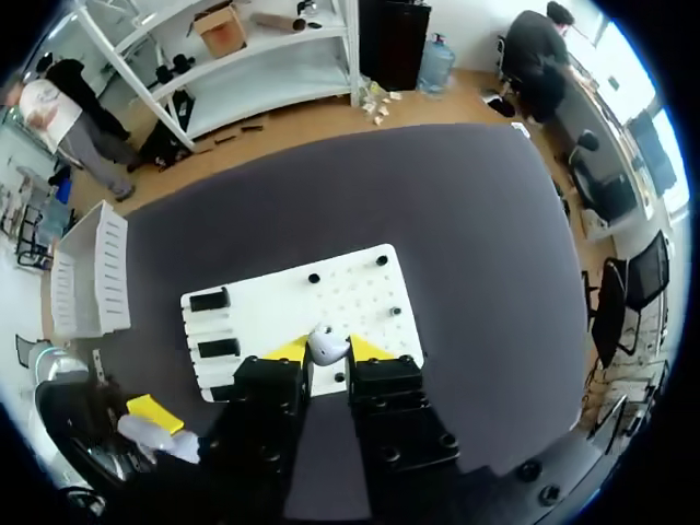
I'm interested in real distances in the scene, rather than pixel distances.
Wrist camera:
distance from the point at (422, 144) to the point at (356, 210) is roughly 15.8 centimetres
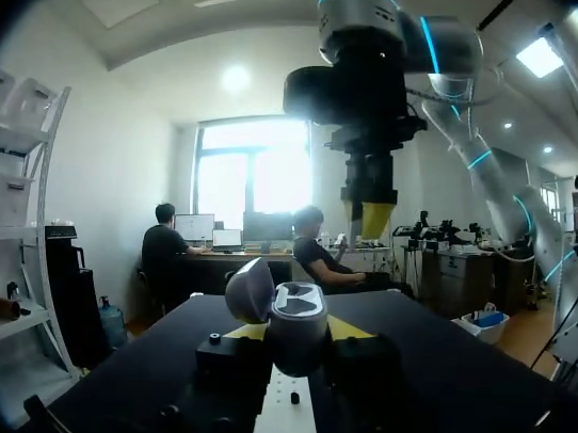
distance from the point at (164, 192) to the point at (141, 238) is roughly 77.1 centimetres
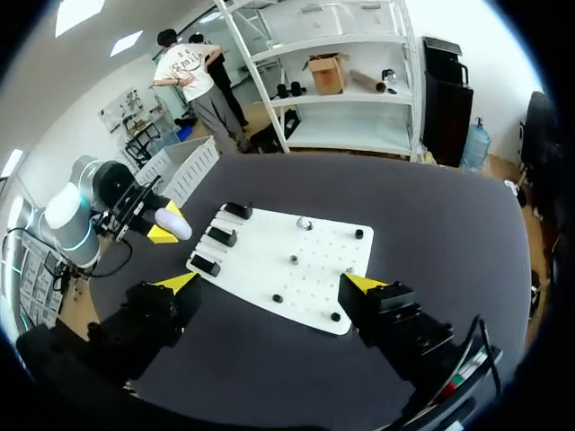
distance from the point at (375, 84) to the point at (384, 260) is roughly 121.9 centimetres
